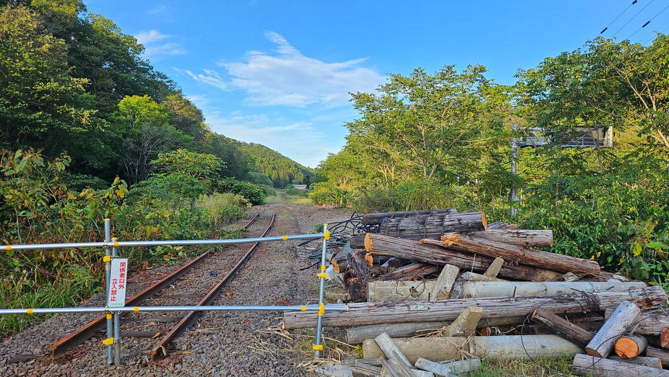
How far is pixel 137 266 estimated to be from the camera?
23.6ft

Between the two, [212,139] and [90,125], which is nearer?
[90,125]

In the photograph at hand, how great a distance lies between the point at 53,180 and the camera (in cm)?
632

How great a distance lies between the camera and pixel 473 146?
1552 cm

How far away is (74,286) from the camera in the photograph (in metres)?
5.53

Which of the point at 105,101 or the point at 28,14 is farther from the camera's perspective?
the point at 105,101

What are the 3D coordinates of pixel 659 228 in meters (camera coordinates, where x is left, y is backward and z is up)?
(-5.67, -5.85, -0.69)

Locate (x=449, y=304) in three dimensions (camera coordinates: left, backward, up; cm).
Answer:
(-132, -387, -133)

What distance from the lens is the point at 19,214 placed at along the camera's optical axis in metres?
5.66

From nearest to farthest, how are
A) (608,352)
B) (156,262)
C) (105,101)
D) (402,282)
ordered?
(608,352) → (402,282) → (156,262) → (105,101)

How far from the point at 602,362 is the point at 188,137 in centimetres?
3937

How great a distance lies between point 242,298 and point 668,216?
290 inches

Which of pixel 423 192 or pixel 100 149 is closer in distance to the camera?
pixel 423 192

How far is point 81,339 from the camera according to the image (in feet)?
12.7

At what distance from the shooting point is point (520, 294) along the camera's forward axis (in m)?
4.38

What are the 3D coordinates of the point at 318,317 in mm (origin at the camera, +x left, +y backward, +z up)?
(171, -3496, -1344)

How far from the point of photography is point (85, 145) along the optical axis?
21969 mm

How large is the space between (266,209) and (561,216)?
76.3 ft

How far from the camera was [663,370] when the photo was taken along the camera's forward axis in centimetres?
297

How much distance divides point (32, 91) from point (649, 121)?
82.7 ft

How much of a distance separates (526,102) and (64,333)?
1271 cm

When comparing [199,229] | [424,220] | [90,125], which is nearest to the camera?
[424,220]

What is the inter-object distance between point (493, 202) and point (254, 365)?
37.5ft
